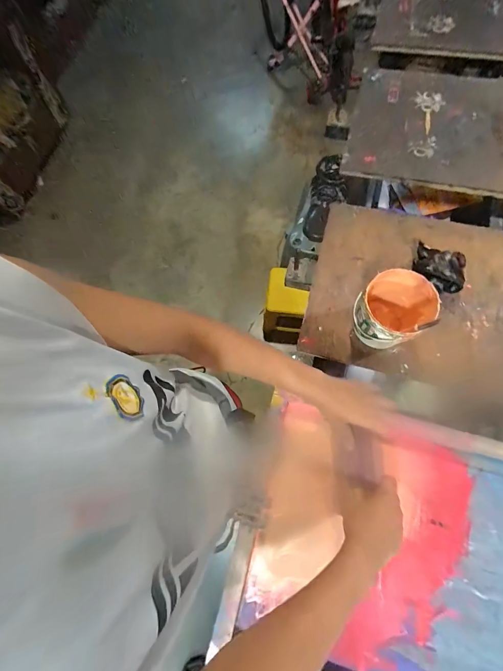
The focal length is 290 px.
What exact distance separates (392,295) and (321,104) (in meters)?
2.39

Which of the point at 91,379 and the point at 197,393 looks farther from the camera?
the point at 197,393

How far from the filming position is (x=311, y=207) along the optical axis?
162.5cm

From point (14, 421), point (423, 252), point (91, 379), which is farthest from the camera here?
point (423, 252)

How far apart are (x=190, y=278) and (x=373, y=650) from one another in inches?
68.00

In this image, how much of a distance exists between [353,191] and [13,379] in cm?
173.7

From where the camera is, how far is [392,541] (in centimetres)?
40.6

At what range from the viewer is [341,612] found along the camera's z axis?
0.32 metres

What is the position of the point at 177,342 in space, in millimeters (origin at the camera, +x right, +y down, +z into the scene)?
(-103, 10, 408)

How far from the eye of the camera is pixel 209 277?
6.116 ft

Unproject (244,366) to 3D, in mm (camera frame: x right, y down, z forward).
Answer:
(-10, 47, 442)

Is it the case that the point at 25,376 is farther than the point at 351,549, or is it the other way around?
the point at 351,549

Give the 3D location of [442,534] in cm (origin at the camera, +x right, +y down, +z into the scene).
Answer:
(33.1, 34.4, 50.7)

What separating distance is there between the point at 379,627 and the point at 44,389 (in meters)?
0.63

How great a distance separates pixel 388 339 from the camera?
1.806 ft

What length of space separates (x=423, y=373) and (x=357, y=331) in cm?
16.2

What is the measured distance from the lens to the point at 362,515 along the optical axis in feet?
1.45

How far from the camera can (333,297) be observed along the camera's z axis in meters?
0.67

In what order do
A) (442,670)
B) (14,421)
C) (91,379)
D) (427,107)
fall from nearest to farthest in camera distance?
(14,421)
(91,379)
(442,670)
(427,107)

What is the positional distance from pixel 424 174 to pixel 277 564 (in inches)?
38.52

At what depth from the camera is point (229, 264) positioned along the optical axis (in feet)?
6.11

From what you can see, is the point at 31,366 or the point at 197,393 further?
the point at 197,393

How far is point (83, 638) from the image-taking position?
18.4 centimetres
